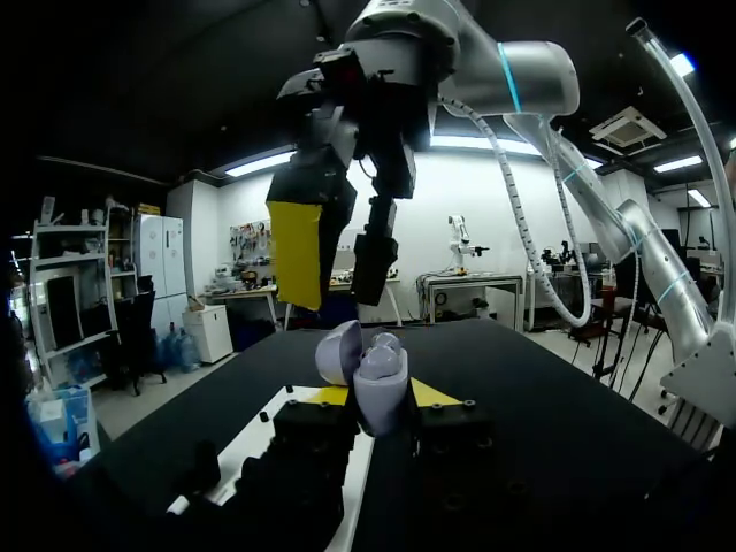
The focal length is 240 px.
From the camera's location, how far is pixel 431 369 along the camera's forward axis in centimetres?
40.9

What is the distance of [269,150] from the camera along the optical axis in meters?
2.61

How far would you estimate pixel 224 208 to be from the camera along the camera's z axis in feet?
10.37

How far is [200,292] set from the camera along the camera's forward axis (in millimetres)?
2761

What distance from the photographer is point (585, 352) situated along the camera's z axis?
1.75 m

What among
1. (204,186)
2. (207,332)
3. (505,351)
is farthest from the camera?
(204,186)

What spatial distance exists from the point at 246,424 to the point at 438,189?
129.55 inches

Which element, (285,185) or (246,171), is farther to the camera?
(246,171)

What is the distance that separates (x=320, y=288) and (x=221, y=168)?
4020 millimetres

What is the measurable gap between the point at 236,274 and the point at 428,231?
281.4 centimetres

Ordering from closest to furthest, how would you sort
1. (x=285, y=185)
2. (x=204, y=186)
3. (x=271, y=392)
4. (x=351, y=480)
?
(x=285, y=185) < (x=351, y=480) < (x=271, y=392) < (x=204, y=186)

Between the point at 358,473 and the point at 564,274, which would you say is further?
the point at 564,274

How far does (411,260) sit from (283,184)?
3049 mm

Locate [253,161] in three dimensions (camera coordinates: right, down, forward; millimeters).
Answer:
(-1761, -1715, 2579)

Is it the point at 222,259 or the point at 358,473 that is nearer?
the point at 358,473

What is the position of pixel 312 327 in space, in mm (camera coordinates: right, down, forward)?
(-869, 451, 2793)

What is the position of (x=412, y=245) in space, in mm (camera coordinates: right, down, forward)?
(350, -564, 3074)

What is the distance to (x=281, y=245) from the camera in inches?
2.99

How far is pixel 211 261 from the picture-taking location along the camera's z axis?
3.03 meters

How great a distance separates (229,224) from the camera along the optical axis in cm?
316.9

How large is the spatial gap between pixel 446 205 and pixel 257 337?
9.648ft

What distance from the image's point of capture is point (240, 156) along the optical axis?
8.515 feet

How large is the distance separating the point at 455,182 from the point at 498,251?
1.10 metres
